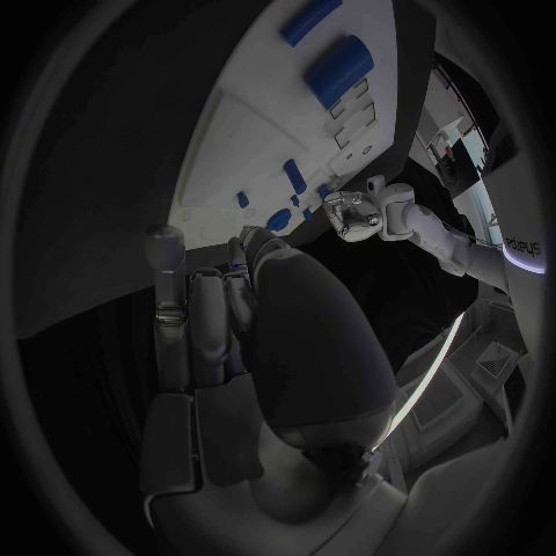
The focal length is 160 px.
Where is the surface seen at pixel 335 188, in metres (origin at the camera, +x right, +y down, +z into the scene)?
(0.155, -0.180, 0.348)

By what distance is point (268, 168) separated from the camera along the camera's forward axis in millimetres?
176

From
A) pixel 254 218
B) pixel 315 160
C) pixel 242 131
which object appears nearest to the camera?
pixel 242 131

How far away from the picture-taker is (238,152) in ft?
0.442

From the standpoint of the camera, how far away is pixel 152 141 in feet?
0.300

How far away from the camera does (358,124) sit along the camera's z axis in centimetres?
15.6

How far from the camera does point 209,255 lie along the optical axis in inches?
13.21

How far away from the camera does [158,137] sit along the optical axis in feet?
0.303

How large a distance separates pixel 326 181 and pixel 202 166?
0.255 metres

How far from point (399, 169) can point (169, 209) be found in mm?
768

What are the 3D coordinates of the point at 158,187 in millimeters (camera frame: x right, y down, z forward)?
(-128, -80, 132)

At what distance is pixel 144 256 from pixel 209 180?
162 millimetres

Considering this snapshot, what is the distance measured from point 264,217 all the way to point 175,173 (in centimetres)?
20.2

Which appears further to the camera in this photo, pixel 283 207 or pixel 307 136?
pixel 283 207

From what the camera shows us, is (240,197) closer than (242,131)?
No

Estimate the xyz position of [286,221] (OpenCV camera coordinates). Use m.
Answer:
(0.031, -0.105, 0.358)

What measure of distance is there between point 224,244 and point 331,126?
273 mm

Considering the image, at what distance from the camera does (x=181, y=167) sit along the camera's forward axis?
13.2cm

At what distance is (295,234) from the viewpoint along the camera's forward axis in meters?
0.599

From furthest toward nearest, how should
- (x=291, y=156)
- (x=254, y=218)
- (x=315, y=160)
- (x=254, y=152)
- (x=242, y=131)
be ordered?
1. (x=254, y=218)
2. (x=315, y=160)
3. (x=291, y=156)
4. (x=254, y=152)
5. (x=242, y=131)

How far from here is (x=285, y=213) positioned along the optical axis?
0.335m

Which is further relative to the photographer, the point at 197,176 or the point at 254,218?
the point at 254,218

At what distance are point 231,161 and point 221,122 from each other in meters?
0.041
